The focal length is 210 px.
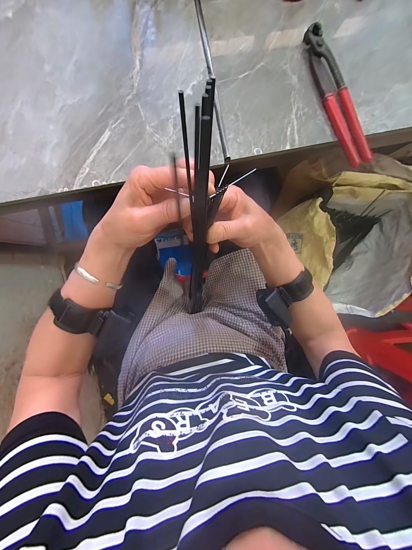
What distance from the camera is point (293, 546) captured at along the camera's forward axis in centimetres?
12.4

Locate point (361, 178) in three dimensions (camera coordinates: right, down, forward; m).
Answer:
(0.339, -0.209, 0.455)

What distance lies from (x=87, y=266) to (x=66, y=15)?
34.9 cm

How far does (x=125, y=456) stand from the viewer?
199mm

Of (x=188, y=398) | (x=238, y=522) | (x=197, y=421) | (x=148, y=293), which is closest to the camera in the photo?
(x=238, y=522)

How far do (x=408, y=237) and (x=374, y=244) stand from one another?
0.095 metres

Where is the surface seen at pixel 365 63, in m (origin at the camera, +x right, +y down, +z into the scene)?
(0.242, -0.320, 0.316)

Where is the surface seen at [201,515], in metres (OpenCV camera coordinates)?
(-0.003, 0.158, 0.138)

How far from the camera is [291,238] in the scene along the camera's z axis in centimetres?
53.9

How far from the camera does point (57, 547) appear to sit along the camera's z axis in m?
0.138

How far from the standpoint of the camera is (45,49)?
0.286 metres

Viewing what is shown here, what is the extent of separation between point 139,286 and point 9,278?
1.740 ft

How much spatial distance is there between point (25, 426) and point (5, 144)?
353 mm

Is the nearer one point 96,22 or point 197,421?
point 197,421

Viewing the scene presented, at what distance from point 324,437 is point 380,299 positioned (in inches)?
20.15

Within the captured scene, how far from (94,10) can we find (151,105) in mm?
142

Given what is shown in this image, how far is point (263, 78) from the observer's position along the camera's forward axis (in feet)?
1.014

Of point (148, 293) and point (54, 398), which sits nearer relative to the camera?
point (54, 398)

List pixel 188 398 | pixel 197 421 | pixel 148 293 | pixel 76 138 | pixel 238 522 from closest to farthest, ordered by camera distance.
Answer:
pixel 238 522 < pixel 197 421 < pixel 188 398 < pixel 76 138 < pixel 148 293

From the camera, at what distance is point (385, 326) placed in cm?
125.8

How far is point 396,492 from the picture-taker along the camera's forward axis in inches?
5.81

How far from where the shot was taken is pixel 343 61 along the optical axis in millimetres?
313

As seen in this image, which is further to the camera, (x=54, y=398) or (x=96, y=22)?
(x=96, y=22)
